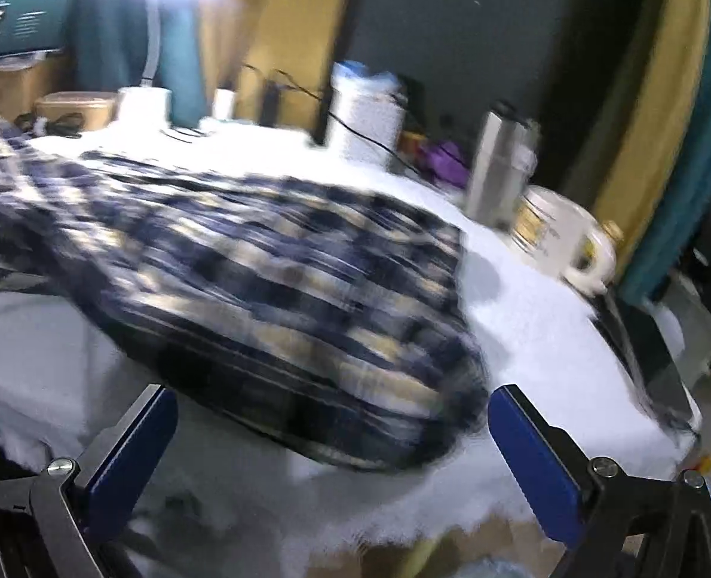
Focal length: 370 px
From the viewpoint of this photo, the point at (x=325, y=67) is 22.2 inches away.
The estimated depth of the point at (x=327, y=318) from the camera is 6.8 inches.
From the lens, the point at (x=346, y=100) is about 20.7 inches away.
From the viewpoint of this photo, the point at (x=396, y=494) is 6.4 inches away.
The camera is separated from the point at (x=325, y=6) by 18.9 inches.
The distance of the point at (x=327, y=318) from the point at (x=207, y=203) is about 8.8 inches.
